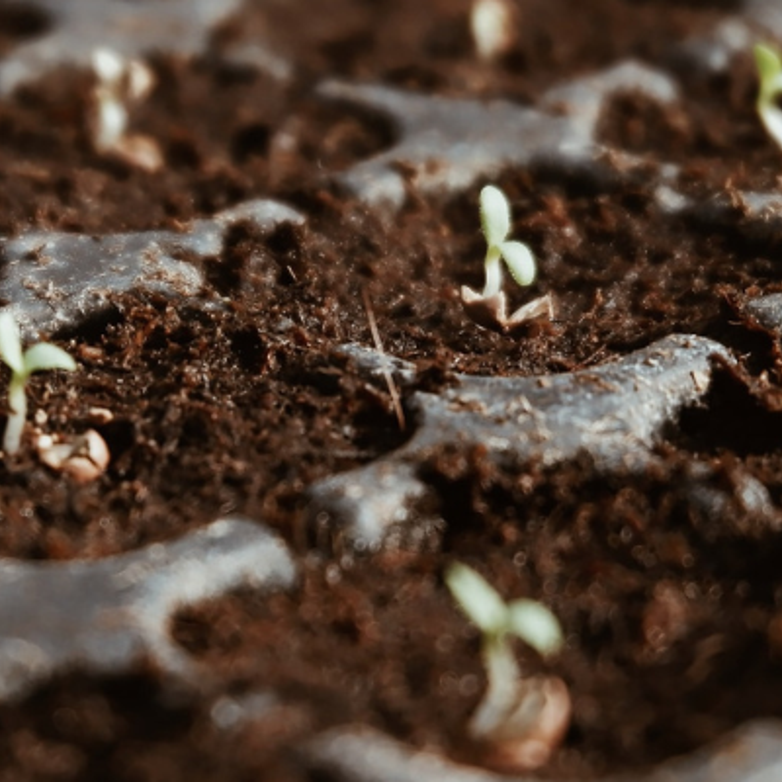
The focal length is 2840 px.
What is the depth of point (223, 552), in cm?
18.1
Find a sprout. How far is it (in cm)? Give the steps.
Pixel: (507, 695)
Opposite edges: (472, 569), (536, 767)
Size in the image = sqrt((536 - 472)^2 + (767 - 569)^2) = 208 px
Actual size ≈ 1.2 cm
Distance from the camera = focal length * actual size / size in the image = 2840 * 1.2 / 208 = 16.4 cm
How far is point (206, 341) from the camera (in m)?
0.210
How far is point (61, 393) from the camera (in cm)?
20.5
